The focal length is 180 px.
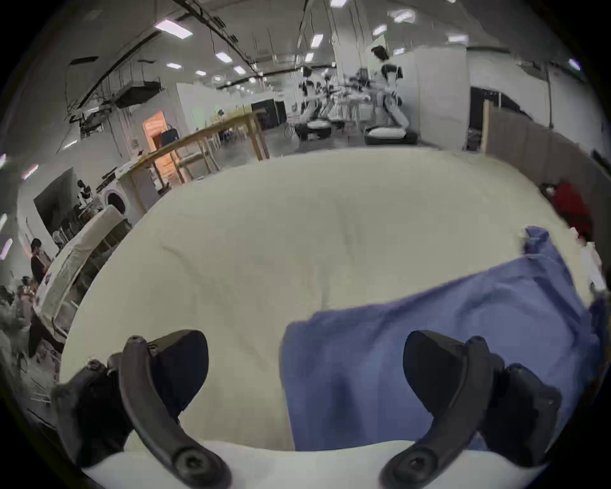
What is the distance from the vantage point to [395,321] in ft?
0.54

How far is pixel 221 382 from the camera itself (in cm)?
14.4

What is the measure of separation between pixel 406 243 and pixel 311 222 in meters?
0.17

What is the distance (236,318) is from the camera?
0.671 feet

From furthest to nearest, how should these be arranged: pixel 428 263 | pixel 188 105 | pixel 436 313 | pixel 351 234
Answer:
pixel 188 105, pixel 351 234, pixel 428 263, pixel 436 313

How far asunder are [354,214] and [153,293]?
0.42 metres

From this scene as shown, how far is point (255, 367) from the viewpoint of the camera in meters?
0.16

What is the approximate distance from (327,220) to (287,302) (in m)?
0.18

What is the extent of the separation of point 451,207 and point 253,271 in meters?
0.42

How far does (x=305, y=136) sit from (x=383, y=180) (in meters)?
3.20

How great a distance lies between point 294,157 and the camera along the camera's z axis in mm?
716

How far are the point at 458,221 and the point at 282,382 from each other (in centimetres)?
38.9

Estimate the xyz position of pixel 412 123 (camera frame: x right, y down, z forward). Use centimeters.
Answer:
(187.5, -213.9, 233.6)

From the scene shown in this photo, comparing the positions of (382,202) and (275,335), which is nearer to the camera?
(275,335)

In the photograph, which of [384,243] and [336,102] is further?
[336,102]

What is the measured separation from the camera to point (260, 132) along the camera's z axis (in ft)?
5.88

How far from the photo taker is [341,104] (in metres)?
3.37

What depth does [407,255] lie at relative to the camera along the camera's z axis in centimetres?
23.6

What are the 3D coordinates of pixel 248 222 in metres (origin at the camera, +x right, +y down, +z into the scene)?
(-0.123, -0.049, 0.371)

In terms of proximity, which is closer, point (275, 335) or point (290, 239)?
point (275, 335)

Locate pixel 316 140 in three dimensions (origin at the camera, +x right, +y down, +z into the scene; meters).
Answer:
(0.211, -2.027, 3.125)

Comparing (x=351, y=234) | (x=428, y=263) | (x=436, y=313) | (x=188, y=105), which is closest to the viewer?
(x=436, y=313)

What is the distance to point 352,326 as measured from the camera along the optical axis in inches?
6.83
